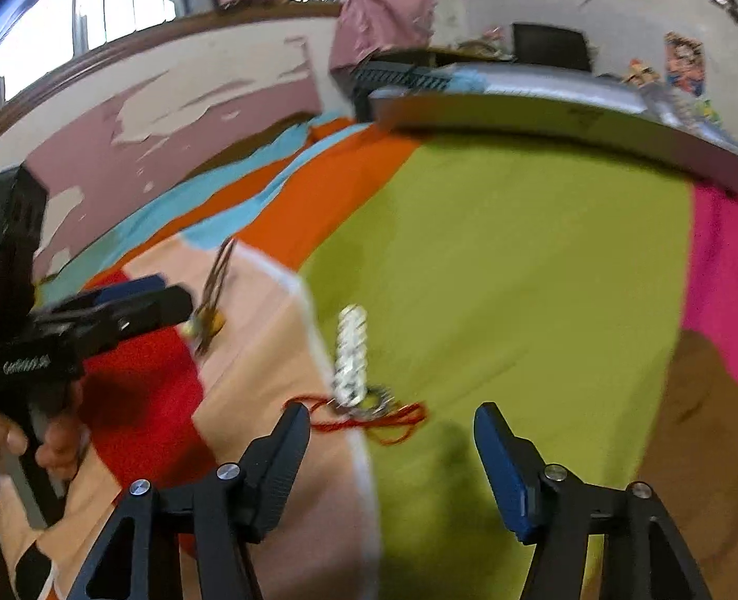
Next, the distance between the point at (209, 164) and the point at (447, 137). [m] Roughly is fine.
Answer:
Close to 0.82 m.
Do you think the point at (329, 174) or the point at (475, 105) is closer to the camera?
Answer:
Should be the point at (475, 105).
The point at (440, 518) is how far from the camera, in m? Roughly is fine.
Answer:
Depth: 0.10 m.
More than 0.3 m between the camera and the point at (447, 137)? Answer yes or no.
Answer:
No
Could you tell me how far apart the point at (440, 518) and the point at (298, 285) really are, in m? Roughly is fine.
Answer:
Roughly 0.14 m.
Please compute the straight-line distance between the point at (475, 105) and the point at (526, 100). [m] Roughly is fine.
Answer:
It's about 0.04 m.
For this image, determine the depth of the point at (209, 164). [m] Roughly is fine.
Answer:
Roughly 0.80 m from the viewpoint.
